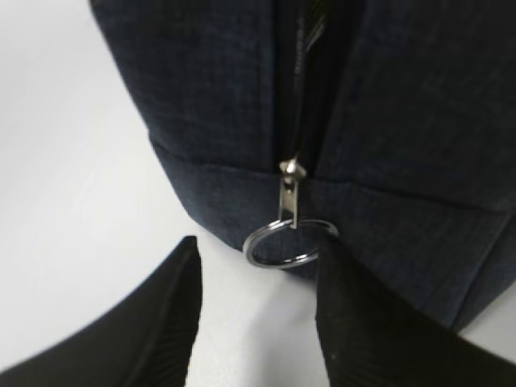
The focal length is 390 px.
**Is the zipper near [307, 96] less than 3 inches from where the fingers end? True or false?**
true

